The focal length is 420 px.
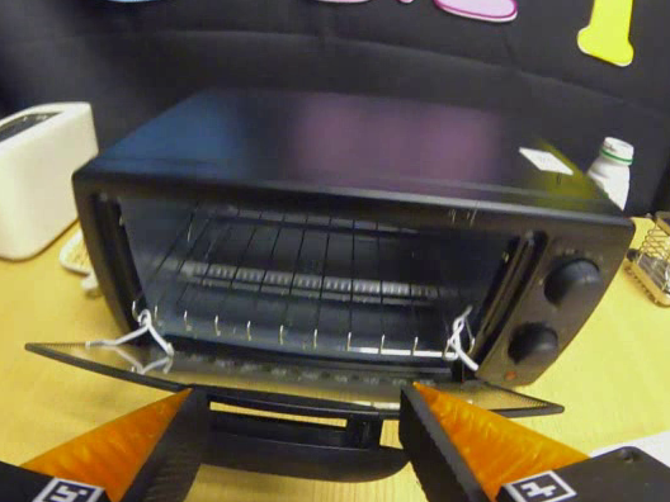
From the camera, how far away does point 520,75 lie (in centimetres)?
63.1

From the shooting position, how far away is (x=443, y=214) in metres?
0.196

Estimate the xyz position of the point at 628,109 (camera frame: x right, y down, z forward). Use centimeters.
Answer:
(64.3, -33.2, 68.2)

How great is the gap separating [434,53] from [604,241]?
0.536m

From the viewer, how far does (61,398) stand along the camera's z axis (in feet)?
0.802

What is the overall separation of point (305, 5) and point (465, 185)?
1.719 feet

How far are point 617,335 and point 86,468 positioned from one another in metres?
0.469

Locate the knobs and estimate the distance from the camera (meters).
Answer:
(571, 279), 0.217 meters

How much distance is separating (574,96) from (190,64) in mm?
707

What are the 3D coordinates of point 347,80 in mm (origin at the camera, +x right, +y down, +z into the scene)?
(23, -315, 619)

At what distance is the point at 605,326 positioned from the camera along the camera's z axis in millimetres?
380

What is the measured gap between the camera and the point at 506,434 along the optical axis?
104mm

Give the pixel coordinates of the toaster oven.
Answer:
[349, 235]

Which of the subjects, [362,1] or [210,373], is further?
[362,1]

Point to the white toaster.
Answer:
(19, 178)

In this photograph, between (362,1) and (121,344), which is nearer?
(121,344)

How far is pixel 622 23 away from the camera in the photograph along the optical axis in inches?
22.10

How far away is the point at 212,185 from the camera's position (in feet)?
0.634

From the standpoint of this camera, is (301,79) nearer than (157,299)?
No

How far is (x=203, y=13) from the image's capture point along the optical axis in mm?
524
